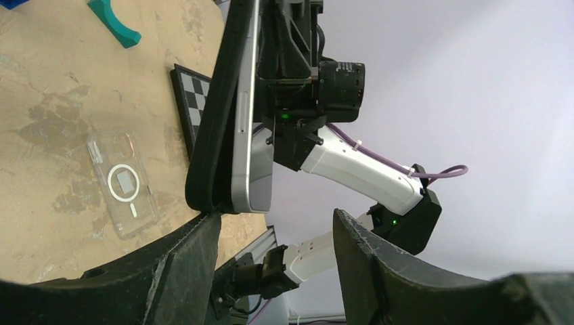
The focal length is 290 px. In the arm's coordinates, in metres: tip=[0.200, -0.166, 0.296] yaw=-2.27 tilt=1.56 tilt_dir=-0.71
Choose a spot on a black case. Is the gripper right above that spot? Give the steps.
Black case: pixel (208, 182)
Spot straight below the gripper: left of the image
Error right in the image ~ -0.031 m, ignoring height (the point only appears right of the landing spot because of the viewpoint)
Error up in the image ~ 0.003 m
Image right, in the arm's axes = (cos(yaw), sin(yaw)) = (cos(-2.27), sin(-2.27)) = (-0.644, -0.765)
Image up, in the arm's axes = (-sin(yaw), cos(yaw)) = (0.765, -0.644)
Move = error right * image right + error up * image up = -0.031 * (-0.644, -0.765) + 0.003 * (0.765, -0.644) = (0.022, 0.022) m
Target = tip + move = (0.200, -0.166) + (0.022, 0.022) = (0.222, -0.144) m
Length of the move = sqrt(0.022**2 + 0.022**2) = 0.031 m
Lined up (within 0.02 m)? 0.031 >= 0.02, so no
